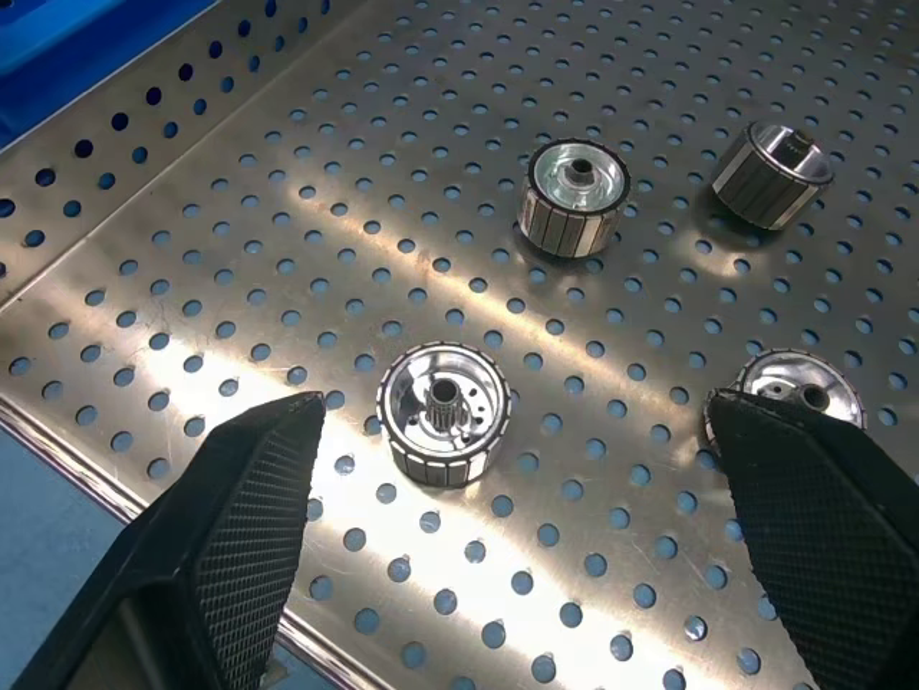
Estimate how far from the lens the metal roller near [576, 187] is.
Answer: 7.9in
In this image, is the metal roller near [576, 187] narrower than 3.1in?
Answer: Yes
